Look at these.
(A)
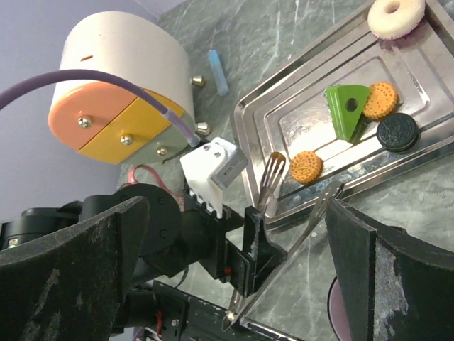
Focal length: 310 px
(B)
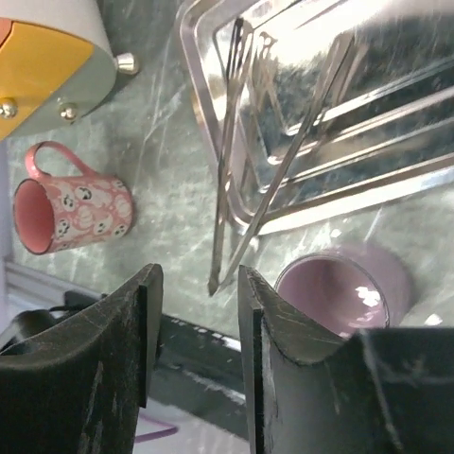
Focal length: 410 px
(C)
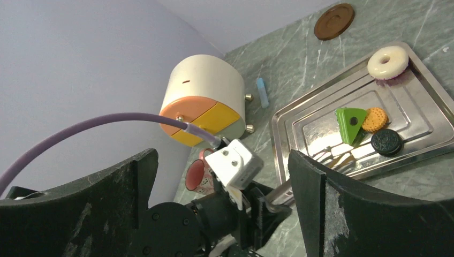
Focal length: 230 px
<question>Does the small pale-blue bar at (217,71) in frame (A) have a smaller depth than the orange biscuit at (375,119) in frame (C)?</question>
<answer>Nope</answer>
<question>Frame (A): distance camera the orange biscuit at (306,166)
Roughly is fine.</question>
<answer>44 cm</answer>
